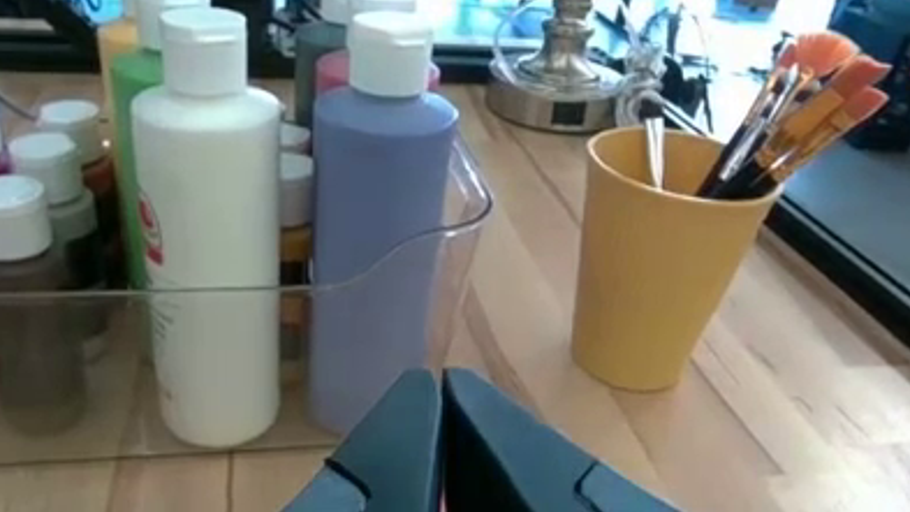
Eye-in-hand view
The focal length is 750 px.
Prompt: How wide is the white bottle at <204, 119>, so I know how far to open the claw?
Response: 4.5 cm

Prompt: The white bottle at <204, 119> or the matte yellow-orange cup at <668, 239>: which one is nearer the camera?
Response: the white bottle

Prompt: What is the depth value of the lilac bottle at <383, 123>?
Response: 24.2 cm

